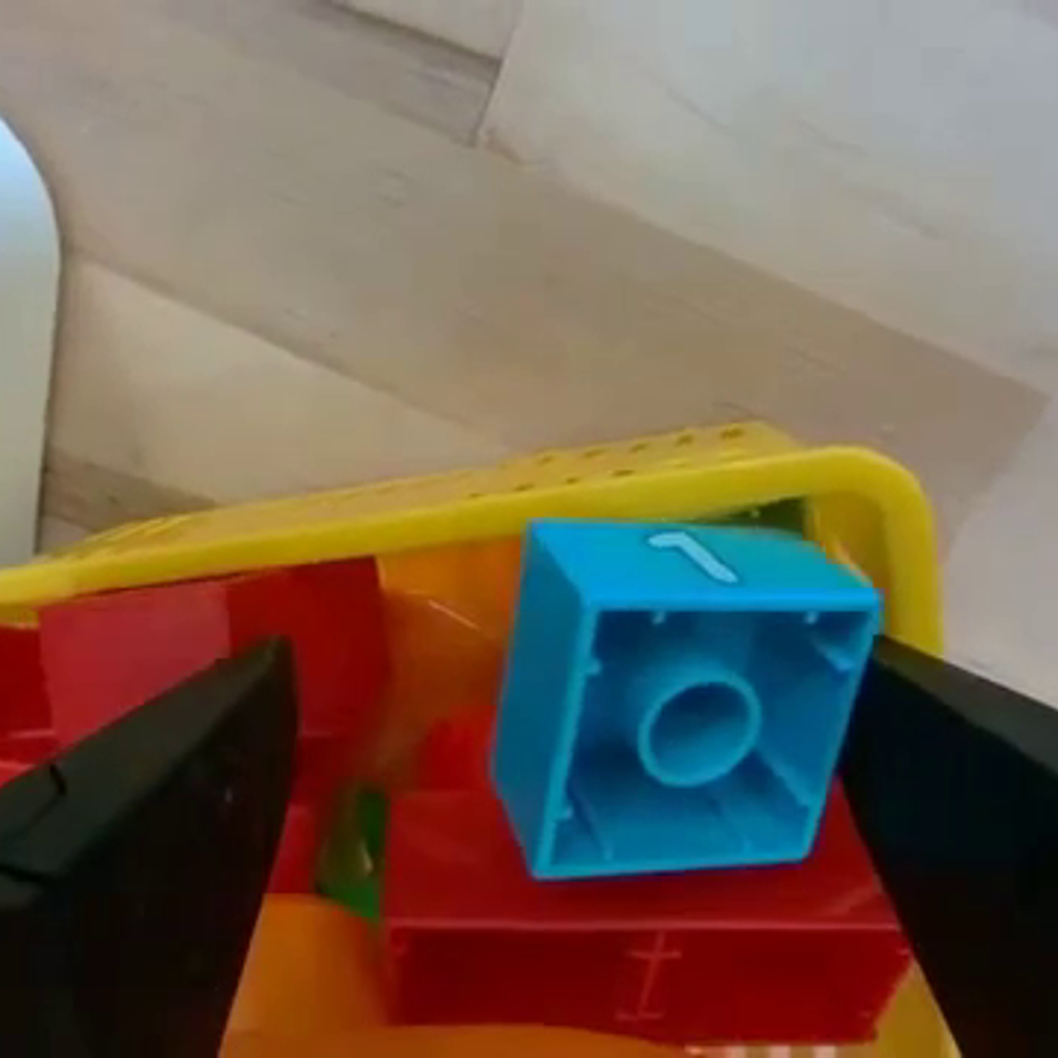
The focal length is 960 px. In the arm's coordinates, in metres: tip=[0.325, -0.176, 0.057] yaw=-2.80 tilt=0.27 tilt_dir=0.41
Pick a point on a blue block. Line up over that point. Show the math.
Blue block: pixel (683, 697)
Going straight down, the gripper lands at: (582, 685)
Error right in the image ≈ 0.011 m
Error up in the image ≈ 0.005 m
Image right, in the arm's axes = (cos(yaw), sin(yaw)) = (cos(-2.80), sin(-2.80)) = (-0.942, -0.335)
Image up, in the arm's axes = (-sin(yaw), cos(yaw)) = (0.335, -0.942)
Move = error right * image right + error up * image up = 0.011 * (-0.942, -0.335) + 0.005 * (0.335, -0.942) = (-0.009, -0.008) m
Goal = tip + move = (0.325, -0.176) + (-0.009, -0.008) = (0.316, -0.184) m
Length of the move = sqrt((-0.009)^2 + (-0.008)^2) = 0.012 m
Lined up before moving (within 0.02 m)? 0.012 < 0.02, so yes
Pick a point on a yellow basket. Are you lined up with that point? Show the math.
Yellow basket: pixel (436, 515)
Going straight down, the gripper lands at: (582, 685)
Error right in the image ≈ -0.019 m
Error up in the image ≈ 0.018 m
Image right, in the arm's axes = (cos(yaw), sin(yaw)) = (cos(-2.80), sin(-2.80)) = (-0.942, -0.335)
Image up, in the arm's axes = (-sin(yaw), cos(yaw)) = (0.335, -0.942)
Move = error right * image right + error up * image up = -0.019 * (-0.942, -0.335) + 0.018 * (0.335, -0.942) = (0.024, -0.011) m
Goal = tip + move = (0.325, -0.176) + (0.024, -0.011) = (0.349, -0.187) m
Length of the move = sqrt(0.024^2 + (-0.011)^2) = 0.026 m
Lined up (within 0.02 m)? 0.026 >= 0.02, so no
